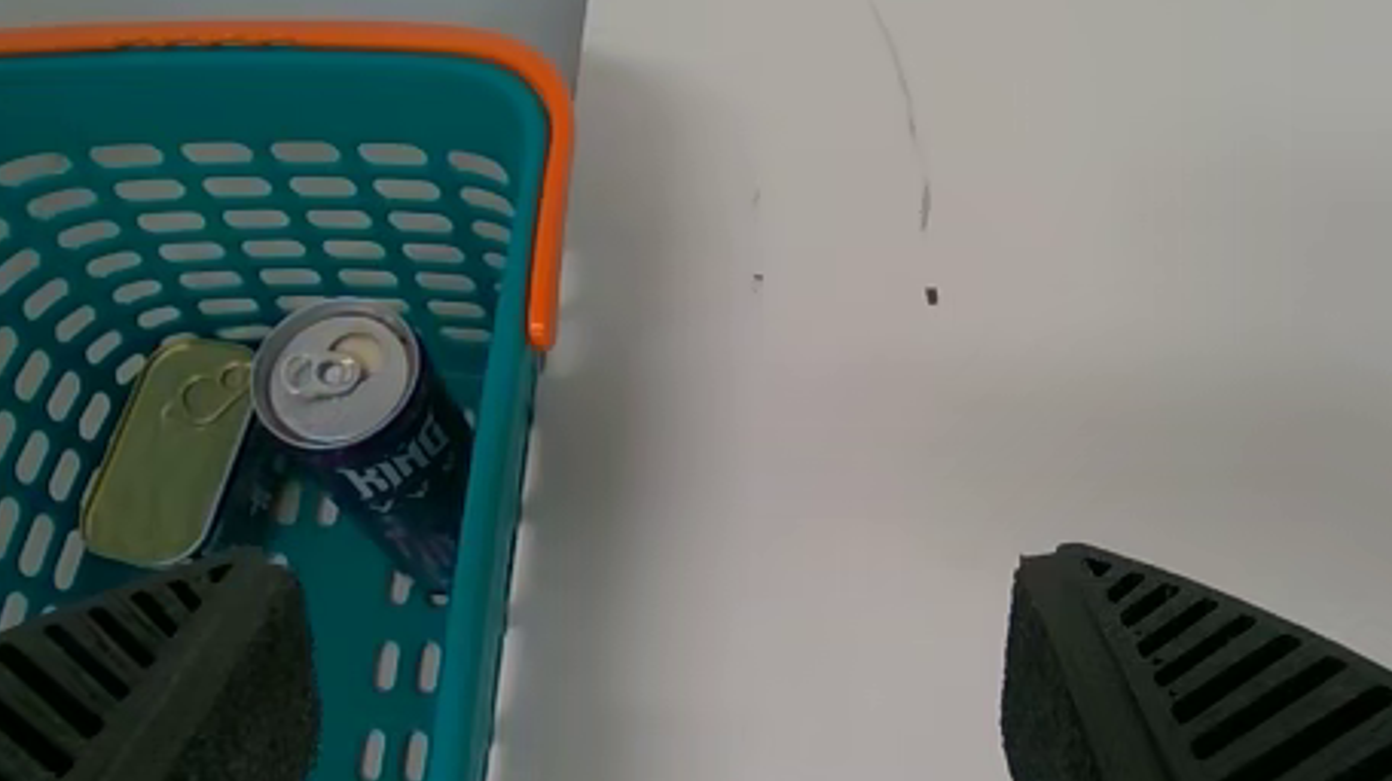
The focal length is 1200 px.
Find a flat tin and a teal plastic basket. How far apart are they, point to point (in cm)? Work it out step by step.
Flat tin: pixel (166, 459), depth: about 48.9 cm
Teal plastic basket: pixel (474, 645), depth: about 29.0 cm
Gap across the image: about 17.8 cm
Depth gap = 48.9 - 29.0 = 19.9 cm
Distance = sqrt(gap across the image^2 + depth gap^2) = sqrt(17.8^2 + 19.9^2) = 26.7 cm
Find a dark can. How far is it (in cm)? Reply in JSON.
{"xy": [386, 446], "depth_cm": 37.7}
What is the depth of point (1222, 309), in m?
0.388
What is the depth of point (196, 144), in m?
0.435
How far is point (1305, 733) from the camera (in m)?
0.087
